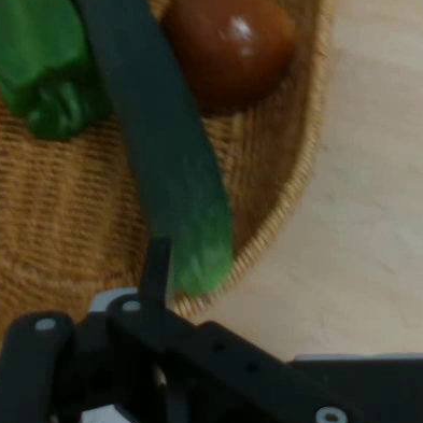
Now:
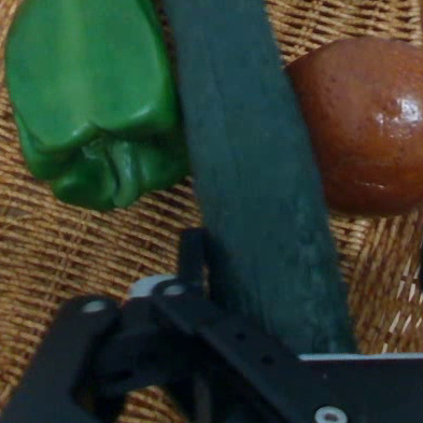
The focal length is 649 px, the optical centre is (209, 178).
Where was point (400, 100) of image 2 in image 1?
[231, 16]
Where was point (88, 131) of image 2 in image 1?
[41, 72]
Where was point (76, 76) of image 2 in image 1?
[28, 41]
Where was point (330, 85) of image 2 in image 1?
[189, 16]
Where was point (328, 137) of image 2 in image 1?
[194, 48]
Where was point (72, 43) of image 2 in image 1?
[22, 22]
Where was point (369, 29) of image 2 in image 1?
out of view
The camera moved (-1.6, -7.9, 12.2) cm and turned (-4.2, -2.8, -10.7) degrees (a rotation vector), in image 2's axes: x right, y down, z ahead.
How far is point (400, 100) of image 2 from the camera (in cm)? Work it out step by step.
Same point in image 1: (231, 16)
Lens distortion: small
Without the rotation = (231, 16) rotated by (4.2, 2.8, 10.7) degrees = (298, -26)
Shift in y = -26 - 100 = -126 px
Pixels from centre = -26 - 178 = -204 px
Depth = (focal length × move down - pixels from centre × move ahead) / shift = (649 × (-7.9) - (-204) × 12.2) / (-126) = (-5127.1 - (-2488.8)) / (-126) = -2638.3 / (-126) = 20.9 cm
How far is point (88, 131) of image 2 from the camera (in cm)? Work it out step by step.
Same point in image 1: (41, 72)
Lens distortion: small
Without the rotation = (41, 72) rotated by (4.2, 2.8, 10.7) degrees = (99, -3)
Shift in y = -3 - 131 = -134 px
Pixels from centre = -3 - 178 = -181 px
Depth = (focal length × move down - pixels from centre × move ahead) / shift = (649 × (-7.9) - (-181) × 12.2) / (-134) = (-5127.1 - (-2208.2)) / (-134) = -2918.9 / (-134) = 21.8 cm
